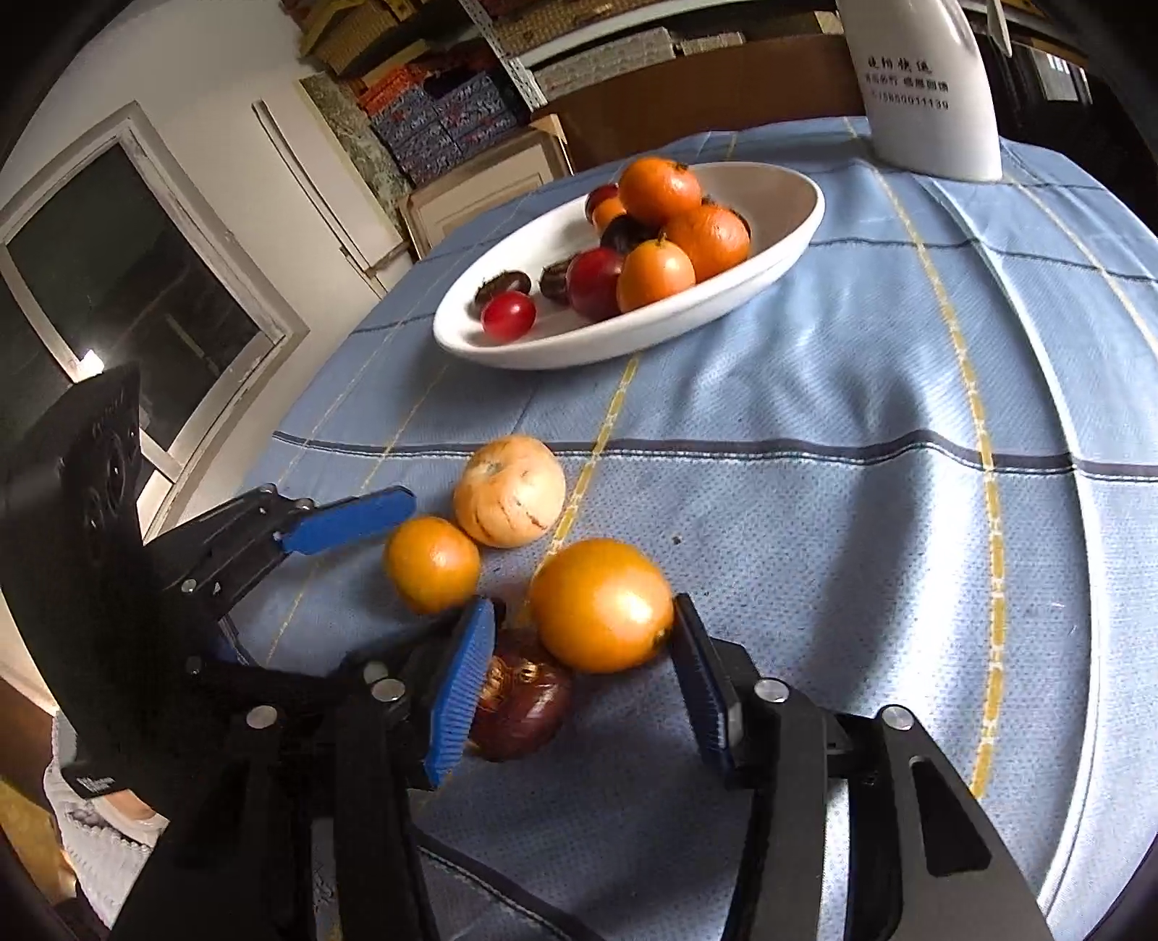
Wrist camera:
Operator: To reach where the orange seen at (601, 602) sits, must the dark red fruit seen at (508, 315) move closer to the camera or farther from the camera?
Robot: closer
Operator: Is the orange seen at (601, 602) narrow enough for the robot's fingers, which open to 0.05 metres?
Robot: Yes.
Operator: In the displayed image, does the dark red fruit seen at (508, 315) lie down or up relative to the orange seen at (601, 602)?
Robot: up
